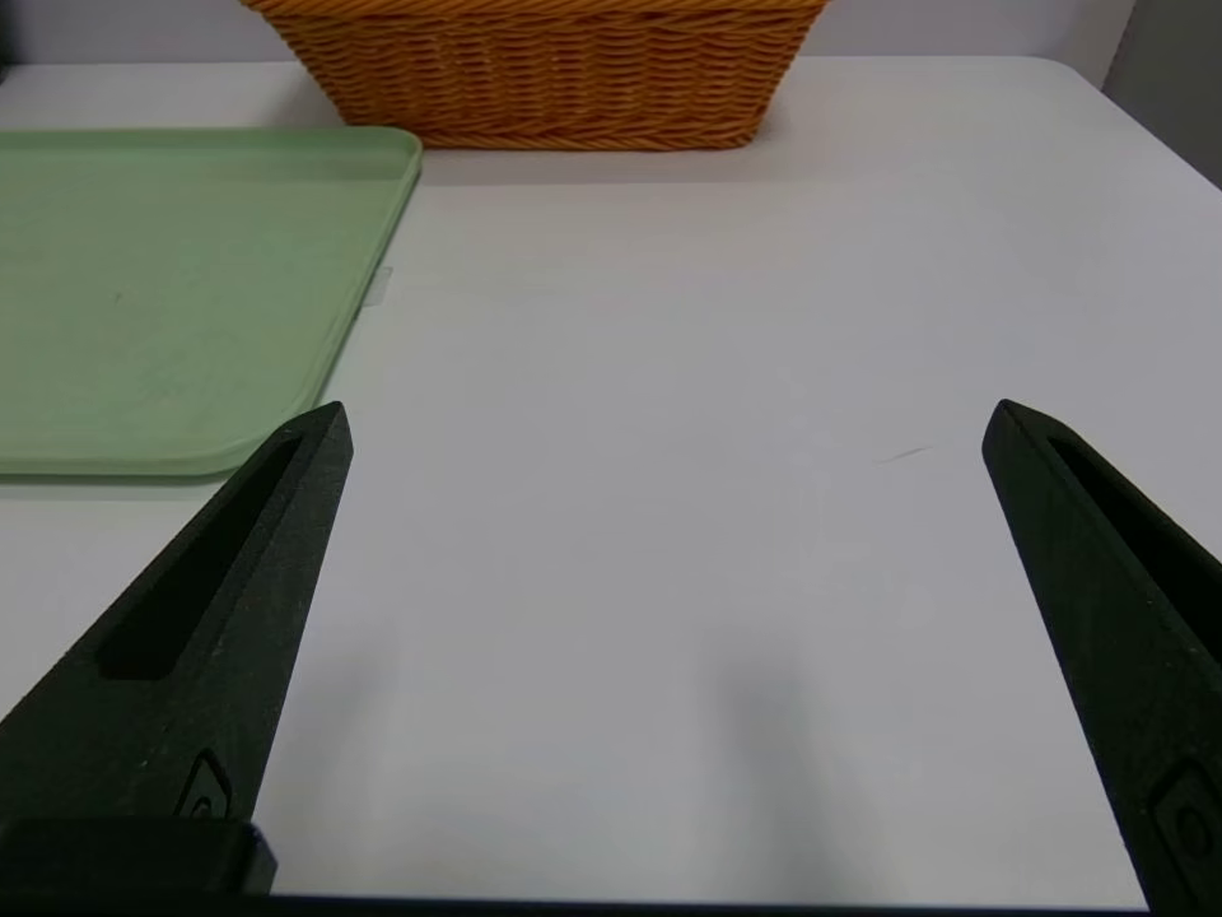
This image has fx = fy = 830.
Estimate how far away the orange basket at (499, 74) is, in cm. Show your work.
True size ~ 23.9 cm
Edges: (312, 75), (782, 75)
Size in the image = 782 - 312 = 470 px
Depth = focal length * true size / size in the image = 830 * 23.9 / 470 = 42.2 cm
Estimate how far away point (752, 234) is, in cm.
36.9
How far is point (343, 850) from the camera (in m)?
0.18
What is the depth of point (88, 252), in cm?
36.3
